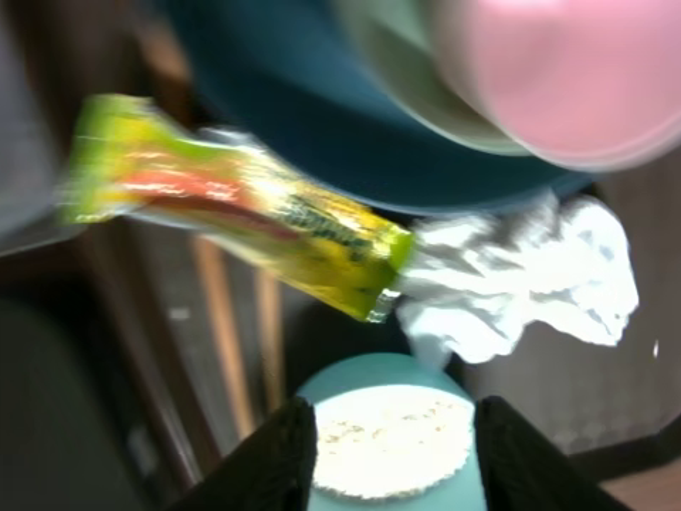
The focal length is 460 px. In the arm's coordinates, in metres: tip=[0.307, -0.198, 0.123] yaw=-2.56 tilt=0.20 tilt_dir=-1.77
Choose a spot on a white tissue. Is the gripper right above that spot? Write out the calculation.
White tissue: at (505, 271)
Going straight down, the gripper lands at: (352, 258)
Error right in the picture ≈ 0.067 m
Error up in the picture ≈ -0.008 m
Picture right, in the arm's axes = (cos(yaw), sin(yaw)) = (cos(-2.56), sin(-2.56)) = (-0.836, -0.549)
Picture up, in the arm's axes = (-sin(yaw), cos(yaw)) = (0.549, -0.836)
Move = error right × picture right + error up × picture up = 0.067 × (-0.836, -0.549) + (-0.008) × (0.549, -0.836) = (-0.060, -0.030) m
New position = tip + move = (0.307, -0.198) + (-0.060, -0.030) = (0.247, -0.228) m
Length of the move = √((-0.060)² + (-0.030)²) = 0.067 m
Lined up (within 0.02 m)? 0.067 ≥ 0.02, so no
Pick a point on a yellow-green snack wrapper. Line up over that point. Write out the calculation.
Yellow-green snack wrapper: at (158, 176)
Going straight down, the gripper lands at: (352, 258)
Error right in the picture ≈ -0.076 m
Error up in the picture ≈ 0.035 m
Picture right, in the arm's axes = (cos(yaw), sin(yaw)) = (cos(-2.56), sin(-2.56)) = (-0.836, -0.549)
Picture up, in the arm's axes = (-sin(yaw), cos(yaw)) = (0.549, -0.836)
Move = error right × picture right + error up × picture up = -0.076 × (-0.836, -0.549) + 0.035 × (0.549, -0.836) = (0.083, 0.012) m
New position = tip + move = (0.307, -0.198) + (0.083, 0.012) = (0.390, -0.186) m
Length of the move = √(0.083² + 0.012²) = 0.084 m
Lined up before moving (within 0.02 m)? 0.084 ≥ 0.02, so no
